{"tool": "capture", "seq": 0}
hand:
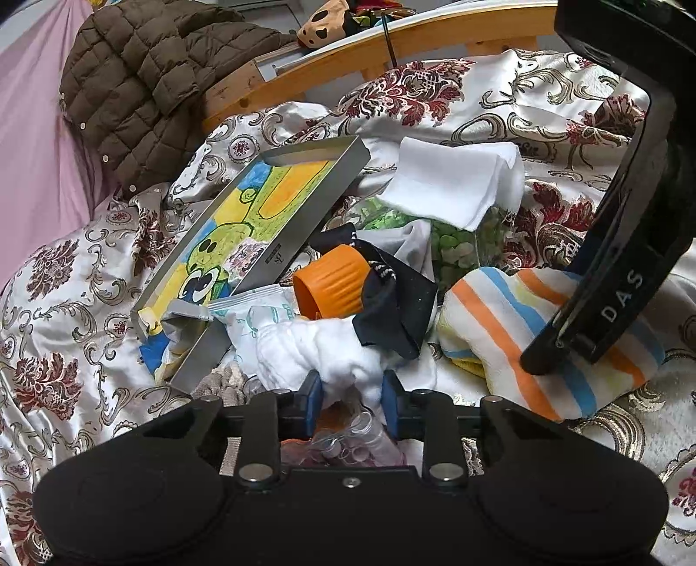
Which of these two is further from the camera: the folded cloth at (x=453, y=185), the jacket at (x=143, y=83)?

The jacket lies farther out.

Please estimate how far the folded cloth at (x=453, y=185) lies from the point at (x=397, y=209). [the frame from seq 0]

Straight line: 1.7 in.

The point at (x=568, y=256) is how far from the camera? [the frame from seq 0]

Approximately 8.0 in.

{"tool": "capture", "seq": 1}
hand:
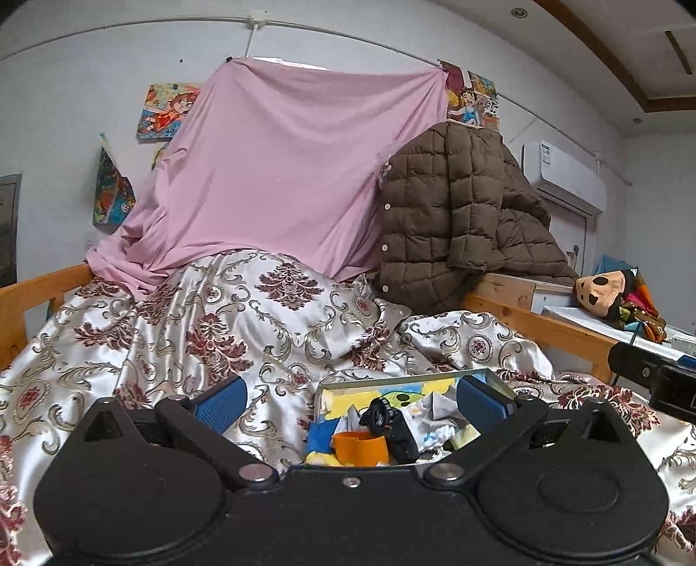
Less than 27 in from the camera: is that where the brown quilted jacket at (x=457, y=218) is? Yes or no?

no

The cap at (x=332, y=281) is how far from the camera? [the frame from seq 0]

7.2 in, roughly.

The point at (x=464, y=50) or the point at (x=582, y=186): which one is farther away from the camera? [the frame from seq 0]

Farther: the point at (x=464, y=50)

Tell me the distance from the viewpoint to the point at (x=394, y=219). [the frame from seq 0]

It's about 9.2 in away.

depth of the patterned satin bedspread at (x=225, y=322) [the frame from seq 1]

Estimated at 27.2 in.

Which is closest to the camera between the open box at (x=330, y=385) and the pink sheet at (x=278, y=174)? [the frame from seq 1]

Going with the open box.

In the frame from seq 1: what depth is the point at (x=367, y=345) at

About 31.9 in.

